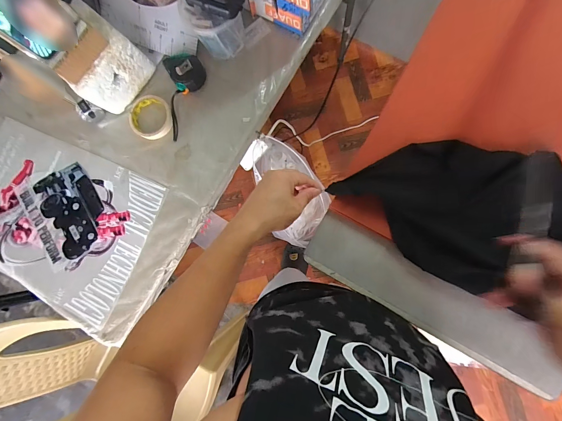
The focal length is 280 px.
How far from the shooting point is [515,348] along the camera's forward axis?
1.298 feet

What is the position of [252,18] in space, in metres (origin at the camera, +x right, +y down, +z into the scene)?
(-0.063, -0.424, 0.616)

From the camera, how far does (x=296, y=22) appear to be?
565 millimetres

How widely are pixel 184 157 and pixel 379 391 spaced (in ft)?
1.785

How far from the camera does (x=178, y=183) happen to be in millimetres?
598

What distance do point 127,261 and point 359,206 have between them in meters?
0.499

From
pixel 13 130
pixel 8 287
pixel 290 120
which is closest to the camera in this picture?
pixel 13 130

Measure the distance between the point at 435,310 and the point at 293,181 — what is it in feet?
0.943

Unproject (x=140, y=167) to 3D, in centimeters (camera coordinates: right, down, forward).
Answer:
(-31.2, -9.7, 62.0)

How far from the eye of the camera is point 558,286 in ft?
0.869

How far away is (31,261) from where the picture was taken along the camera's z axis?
2.078 feet

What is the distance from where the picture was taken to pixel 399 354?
0.951ft

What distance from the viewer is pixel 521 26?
0.411 m

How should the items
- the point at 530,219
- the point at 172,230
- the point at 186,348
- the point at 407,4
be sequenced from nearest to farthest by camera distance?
the point at 530,219 → the point at 186,348 → the point at 172,230 → the point at 407,4

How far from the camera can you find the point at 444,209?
0.411 metres

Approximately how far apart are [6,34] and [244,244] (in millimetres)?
492

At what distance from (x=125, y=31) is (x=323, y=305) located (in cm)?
70.9

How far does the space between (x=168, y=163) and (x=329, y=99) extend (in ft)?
3.300

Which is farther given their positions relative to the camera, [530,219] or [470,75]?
[470,75]

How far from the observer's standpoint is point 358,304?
38.7cm

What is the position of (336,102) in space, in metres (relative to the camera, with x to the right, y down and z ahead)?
(0.271, -0.529, 1.369)

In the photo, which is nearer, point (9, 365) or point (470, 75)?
point (470, 75)

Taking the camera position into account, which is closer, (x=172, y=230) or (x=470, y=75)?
(x=470, y=75)
